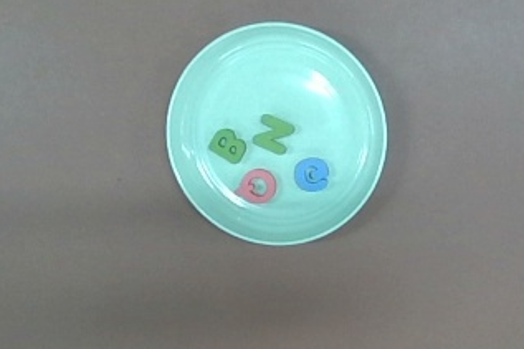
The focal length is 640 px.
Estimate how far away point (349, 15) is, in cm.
57.4
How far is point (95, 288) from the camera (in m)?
0.634
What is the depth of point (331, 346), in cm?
63.8
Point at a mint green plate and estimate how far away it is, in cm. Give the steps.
Pixel: (276, 114)
Opposite edges: (276, 23), (276, 243)
Apparent span = 243 - 23 = 220 px
True span: about 19.7 cm
Depth = focal length * true span / apparent span = 640 * 19.7 / 220 = 57.3 cm
